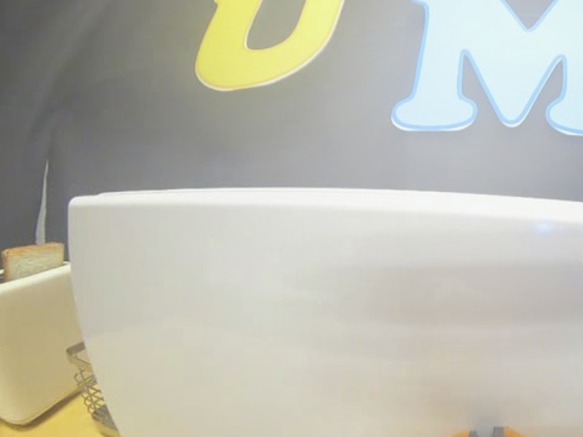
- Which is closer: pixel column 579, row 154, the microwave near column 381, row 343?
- The microwave near column 381, row 343.
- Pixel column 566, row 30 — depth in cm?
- 40.2 cm.
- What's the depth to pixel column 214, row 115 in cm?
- 64.7 cm.
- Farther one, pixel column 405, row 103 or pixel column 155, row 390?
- Pixel column 405, row 103.
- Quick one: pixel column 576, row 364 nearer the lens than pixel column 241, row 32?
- Yes.
